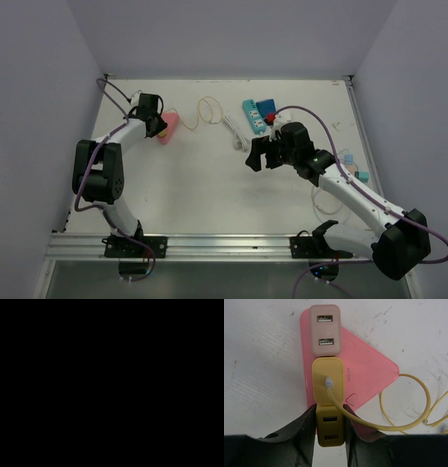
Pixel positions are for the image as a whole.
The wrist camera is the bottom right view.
(1) How far from the camera would you say the yellow charger at [328, 374] is? Answer in a sentence.
Solution: That's 4.5 inches.
(2) Say the depth of the surface at [436, 393]. Tell me briefly.
Solution: Around 10.0 inches.
(3) Which is nearer to us in this shot, the surface at [304, 426] or the surface at [247, 404]? Tell me briefly.
Solution: The surface at [304, 426], by the look of it.
(4) From the yellow charger at [328, 374], how far is the surface at [296, 389]? Tell me briefly.
Solution: Just about 3.4 inches.
